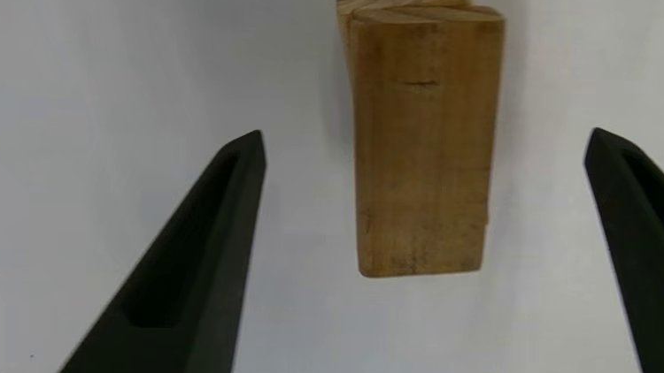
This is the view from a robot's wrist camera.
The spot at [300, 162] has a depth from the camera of 0.20m.
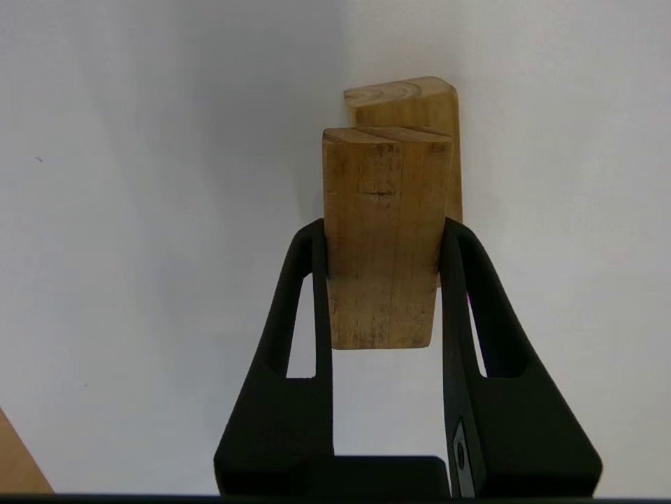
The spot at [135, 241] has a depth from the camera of 0.21m.
